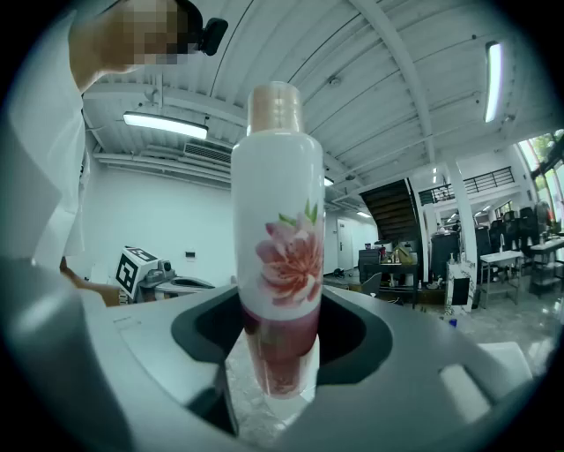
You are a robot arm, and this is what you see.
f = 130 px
Input: Depth order question: does the bottle at [278, 255] come after the point at [214, 248] going away from the camera?
Output: No.
Input: How far does the point at [221, 169] lie from the point of view of this shot? Report lengths in meters. A rough figure will do.
Output: It's roughly 2.3 metres from the lens.
Input: Compared with the point at [354, 227], is the point at [195, 164] farther from the camera?
Output: No.
Input: how far between the point at [354, 227] and the point at [300, 250]
Report lengths in meters. A rough figure will do.
Output: Straight line: 6.4 metres.
Input: Along the viewing direction, how far away is the point at [178, 175]? Report lengths in meters. A rough figure will do.
Output: Roughly 2.2 metres from the viewpoint.
Input: What's the camera depth reading for the point at [397, 172]? Report lengths in meters. A rough figure will do.
Output: 2.5 metres, roughly.
